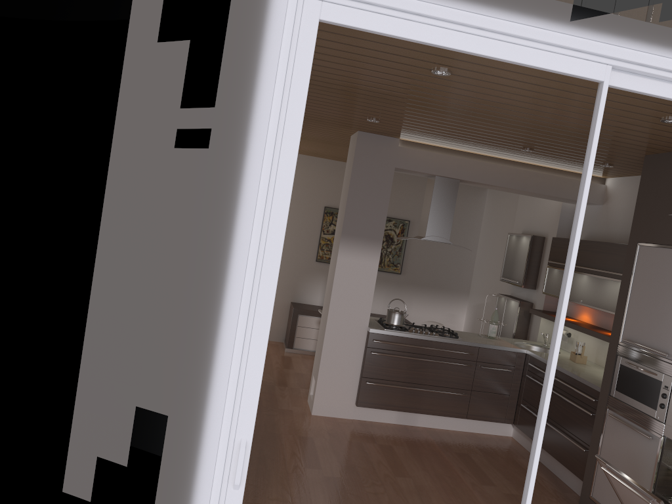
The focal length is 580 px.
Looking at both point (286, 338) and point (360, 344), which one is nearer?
point (360, 344)

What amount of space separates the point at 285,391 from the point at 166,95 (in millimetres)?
4715

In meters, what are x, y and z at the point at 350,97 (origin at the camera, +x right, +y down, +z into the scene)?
(0.10, -1.07, 4.02)

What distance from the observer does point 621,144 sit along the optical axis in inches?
162

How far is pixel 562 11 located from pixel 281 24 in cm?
96

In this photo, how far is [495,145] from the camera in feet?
16.3

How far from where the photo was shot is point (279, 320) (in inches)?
329

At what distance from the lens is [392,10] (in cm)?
192

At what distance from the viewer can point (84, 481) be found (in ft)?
6.12

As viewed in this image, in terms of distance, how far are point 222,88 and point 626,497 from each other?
344 centimetres

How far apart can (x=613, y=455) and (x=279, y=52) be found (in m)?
3.82

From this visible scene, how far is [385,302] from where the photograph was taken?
8.57m

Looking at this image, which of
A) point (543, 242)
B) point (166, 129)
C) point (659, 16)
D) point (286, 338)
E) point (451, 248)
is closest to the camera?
point (166, 129)

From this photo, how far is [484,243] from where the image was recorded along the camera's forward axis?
8.48 metres

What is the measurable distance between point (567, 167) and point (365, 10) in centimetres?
417

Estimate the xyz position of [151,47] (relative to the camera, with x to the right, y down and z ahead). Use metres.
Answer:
(-0.57, -0.63, 1.80)

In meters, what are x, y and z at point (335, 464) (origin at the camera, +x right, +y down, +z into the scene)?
(0.00, 1.63, 4.46)

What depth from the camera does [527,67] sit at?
274cm

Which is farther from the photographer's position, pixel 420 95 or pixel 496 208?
pixel 496 208

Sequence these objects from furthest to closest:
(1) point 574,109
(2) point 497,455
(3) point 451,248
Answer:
(3) point 451,248, (2) point 497,455, (1) point 574,109

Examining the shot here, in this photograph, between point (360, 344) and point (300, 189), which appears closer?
point (360, 344)

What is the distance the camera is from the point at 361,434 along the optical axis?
17.1 ft

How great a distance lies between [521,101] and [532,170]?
246 centimetres
